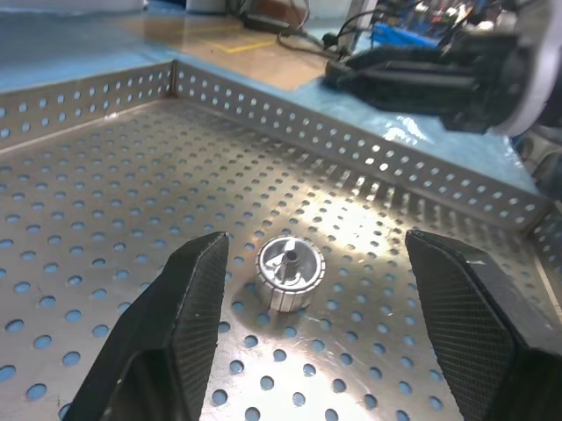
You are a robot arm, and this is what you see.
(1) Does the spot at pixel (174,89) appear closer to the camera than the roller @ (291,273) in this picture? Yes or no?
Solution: No
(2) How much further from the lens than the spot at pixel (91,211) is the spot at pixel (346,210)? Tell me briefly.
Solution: 73 mm behind.
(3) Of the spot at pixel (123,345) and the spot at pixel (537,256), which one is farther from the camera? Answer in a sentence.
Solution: The spot at pixel (537,256) is farther.
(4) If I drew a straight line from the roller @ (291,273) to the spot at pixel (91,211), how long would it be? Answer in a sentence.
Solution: My estimate is 125 mm.
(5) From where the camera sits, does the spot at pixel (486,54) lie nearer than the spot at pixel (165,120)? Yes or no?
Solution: Yes
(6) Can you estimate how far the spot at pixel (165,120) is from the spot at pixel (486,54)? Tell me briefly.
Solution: roughly 265 mm
